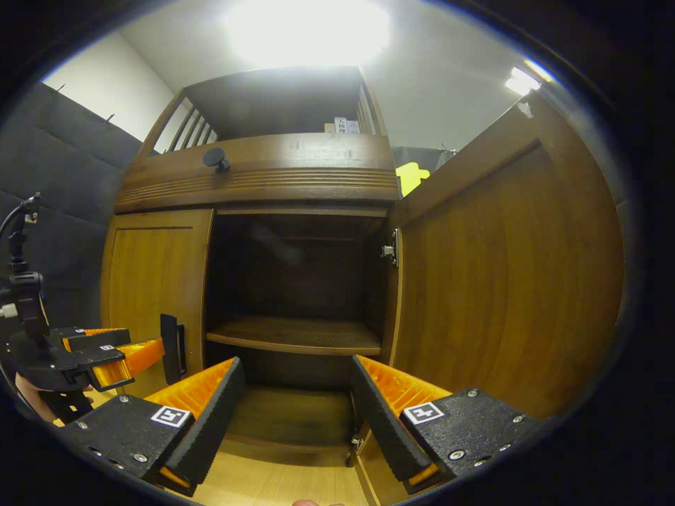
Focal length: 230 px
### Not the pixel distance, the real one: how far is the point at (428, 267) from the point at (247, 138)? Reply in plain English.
The point at (428, 267) and the point at (247, 138) are 36.8 centimeters apart.

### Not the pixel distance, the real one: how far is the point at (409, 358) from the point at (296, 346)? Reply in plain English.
The point at (409, 358) and the point at (296, 346) are 15.8 centimeters apart.

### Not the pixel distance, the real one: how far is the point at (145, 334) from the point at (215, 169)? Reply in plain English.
The point at (145, 334) and the point at (215, 169) are 34.9 centimeters apart.

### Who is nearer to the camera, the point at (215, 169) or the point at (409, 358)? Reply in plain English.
For the point at (215, 169) versus the point at (409, 358), closer to the camera is the point at (409, 358).

